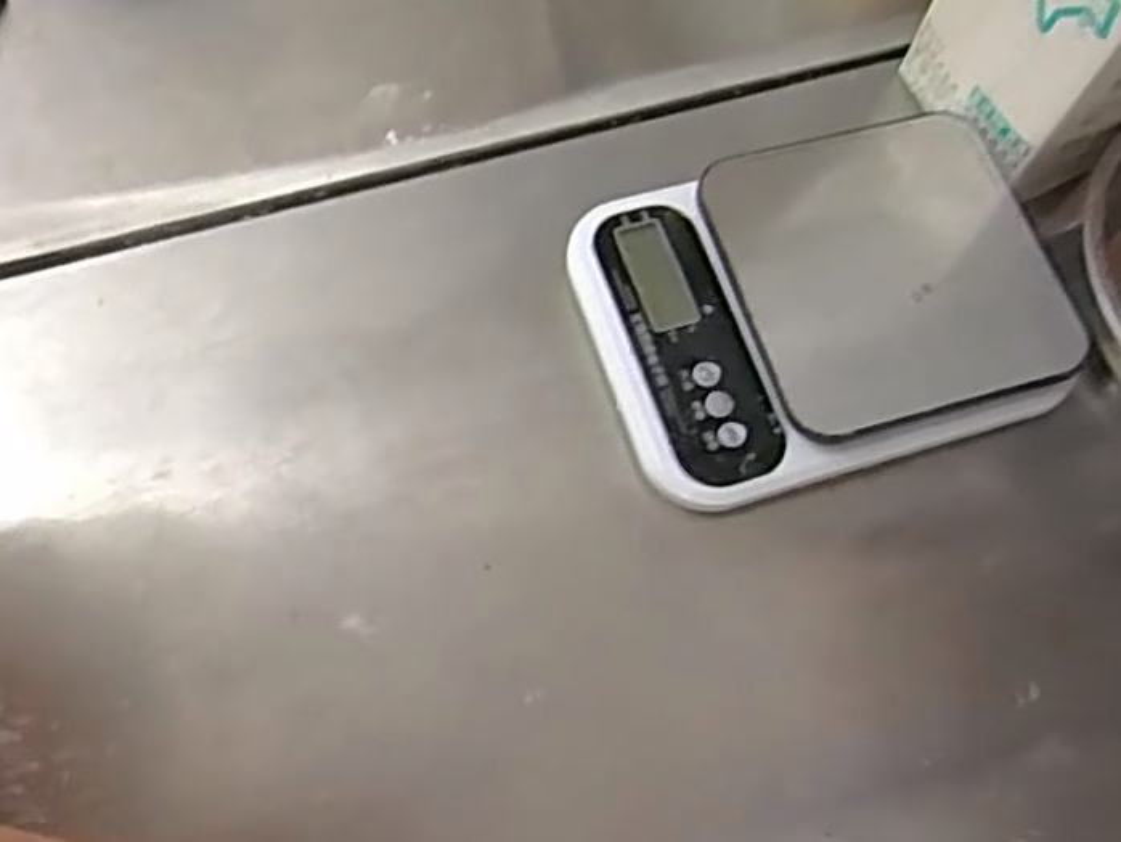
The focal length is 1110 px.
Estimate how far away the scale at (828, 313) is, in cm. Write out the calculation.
Edges: (601, 372), (1038, 241)
Actual span ≈ 19.8 cm
Span in pixels = sqrt((1038 - 601)^2 + (372 - 241)^2) = 456 px
Distance = focal length * actual span / span in pixels = 1110 * 19.8 / 456 = 48.2 cm
